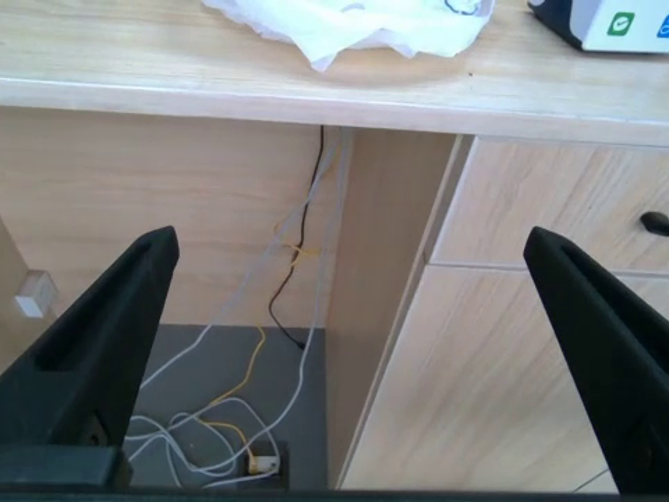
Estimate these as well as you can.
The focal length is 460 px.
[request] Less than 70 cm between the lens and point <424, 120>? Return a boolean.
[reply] True
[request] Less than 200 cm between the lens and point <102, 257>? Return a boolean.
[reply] True
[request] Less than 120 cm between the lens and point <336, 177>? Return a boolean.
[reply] True
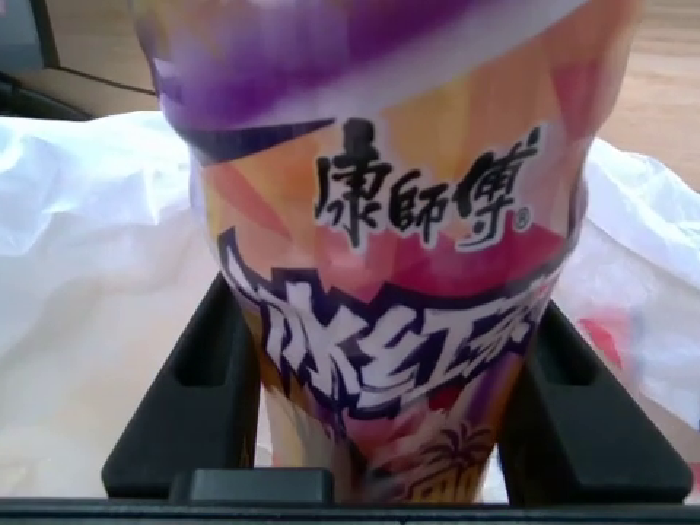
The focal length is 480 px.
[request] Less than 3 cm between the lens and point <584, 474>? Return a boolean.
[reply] False
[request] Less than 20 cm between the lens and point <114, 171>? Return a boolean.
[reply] True
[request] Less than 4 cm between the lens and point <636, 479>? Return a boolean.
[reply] False
